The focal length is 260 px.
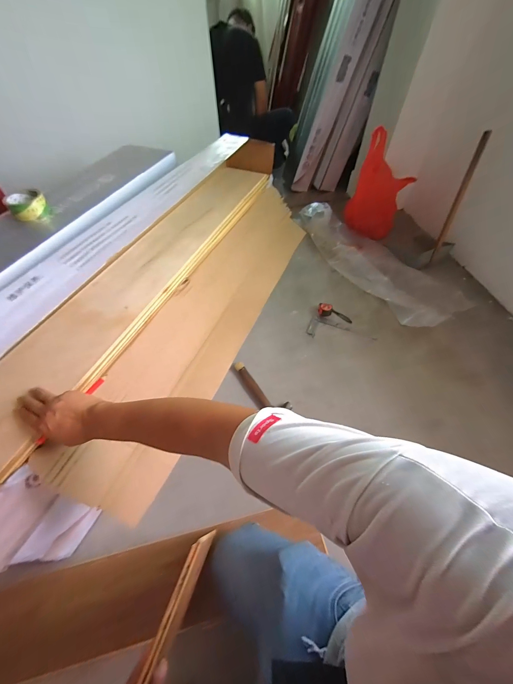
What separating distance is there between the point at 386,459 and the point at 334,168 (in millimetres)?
2010

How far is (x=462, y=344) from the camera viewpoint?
107.6 cm

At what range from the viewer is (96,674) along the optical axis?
66.2 centimetres

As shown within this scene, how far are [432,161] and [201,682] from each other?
87.81 inches

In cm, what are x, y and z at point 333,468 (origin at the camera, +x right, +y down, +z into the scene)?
(6.4, 10.5, 21.8)

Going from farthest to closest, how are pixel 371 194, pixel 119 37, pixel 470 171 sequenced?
pixel 371 194, pixel 470 171, pixel 119 37

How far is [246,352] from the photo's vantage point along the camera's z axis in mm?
1092

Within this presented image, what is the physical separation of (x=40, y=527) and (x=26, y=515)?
0.612ft

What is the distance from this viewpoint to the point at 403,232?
1657mm

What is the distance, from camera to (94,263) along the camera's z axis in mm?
614

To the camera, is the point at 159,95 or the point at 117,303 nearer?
the point at 117,303

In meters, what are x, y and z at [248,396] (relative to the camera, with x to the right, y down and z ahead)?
(-0.031, 0.213, 1.026)

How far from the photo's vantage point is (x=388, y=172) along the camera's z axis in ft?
4.339

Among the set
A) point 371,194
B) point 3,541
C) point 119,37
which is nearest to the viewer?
point 3,541

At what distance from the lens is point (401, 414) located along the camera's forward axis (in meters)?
1.334

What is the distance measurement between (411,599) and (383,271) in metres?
1.444

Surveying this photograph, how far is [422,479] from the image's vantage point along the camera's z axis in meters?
0.178

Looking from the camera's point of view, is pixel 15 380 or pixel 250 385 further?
pixel 250 385

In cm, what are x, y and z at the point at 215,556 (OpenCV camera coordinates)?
(-10.8, 55.9, 68.3)

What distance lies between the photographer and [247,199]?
983 millimetres

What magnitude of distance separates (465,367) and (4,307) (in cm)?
147.6

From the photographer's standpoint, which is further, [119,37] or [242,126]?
[242,126]

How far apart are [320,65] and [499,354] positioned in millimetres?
1720
